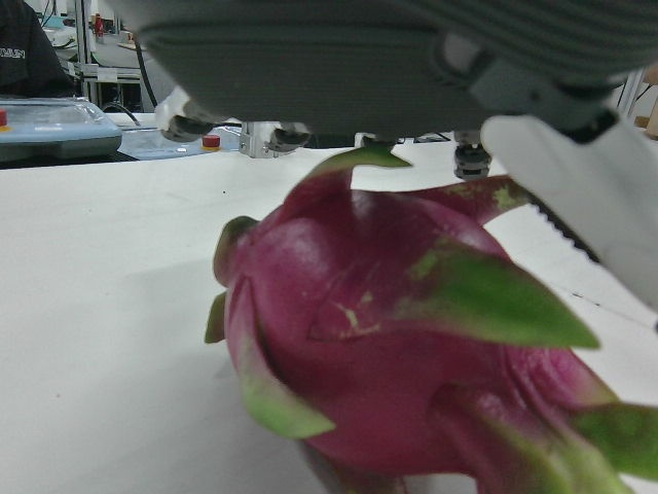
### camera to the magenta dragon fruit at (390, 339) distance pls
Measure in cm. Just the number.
10.8

